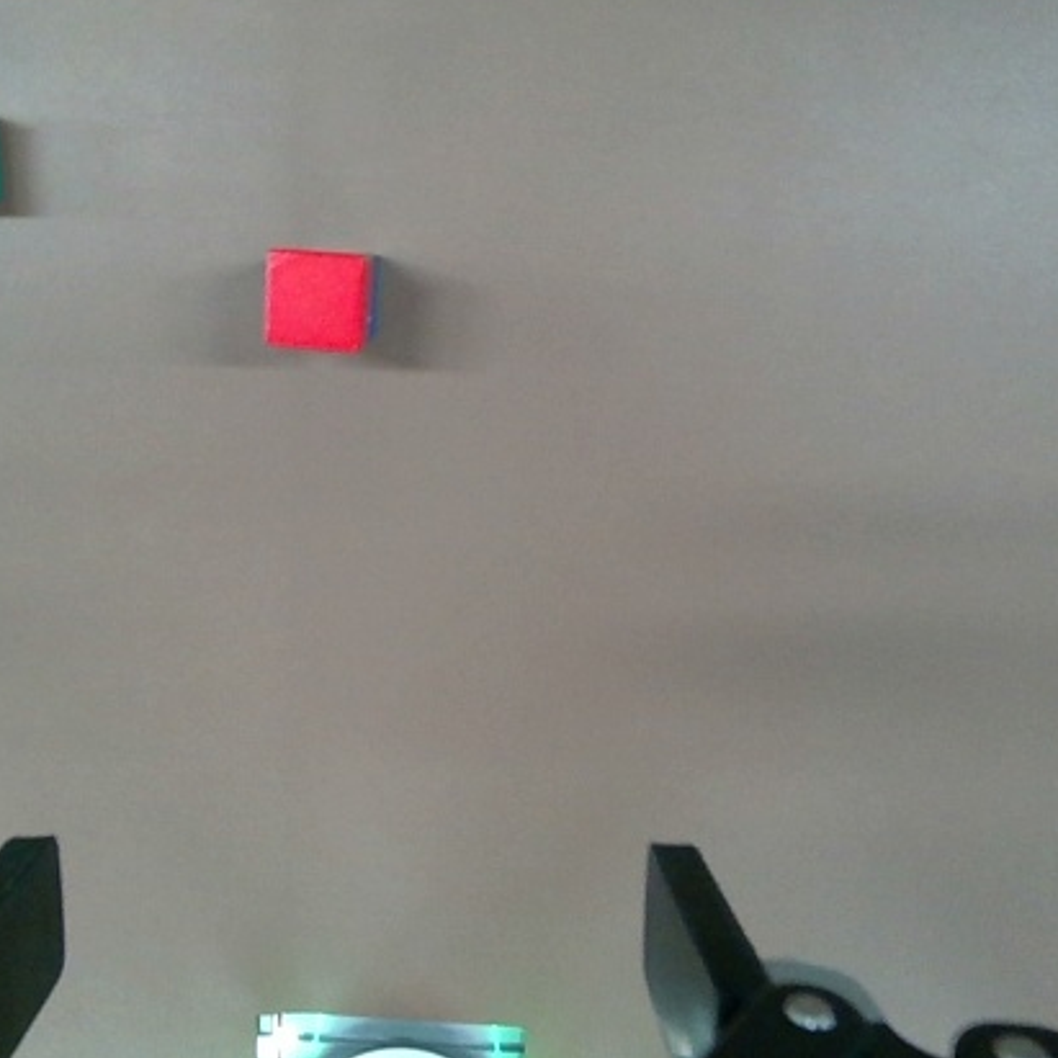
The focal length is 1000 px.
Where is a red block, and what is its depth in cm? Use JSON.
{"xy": [317, 294], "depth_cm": 52.6}
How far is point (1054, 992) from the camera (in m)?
0.709
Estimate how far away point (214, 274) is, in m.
0.599
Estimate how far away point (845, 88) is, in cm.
56.4
